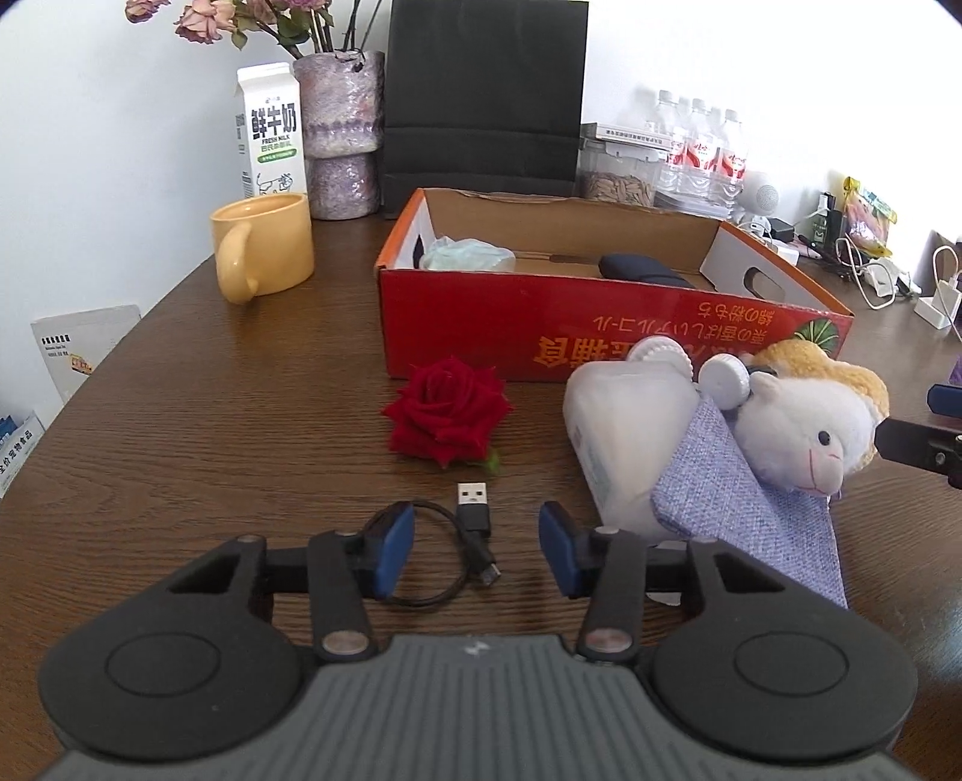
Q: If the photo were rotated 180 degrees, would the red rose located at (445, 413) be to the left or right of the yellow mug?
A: left
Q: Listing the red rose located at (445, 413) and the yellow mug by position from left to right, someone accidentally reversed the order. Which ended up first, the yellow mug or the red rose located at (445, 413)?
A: the red rose
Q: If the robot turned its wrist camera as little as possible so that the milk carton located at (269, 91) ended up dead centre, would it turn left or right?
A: left
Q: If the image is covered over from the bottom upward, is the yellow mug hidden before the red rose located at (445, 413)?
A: no
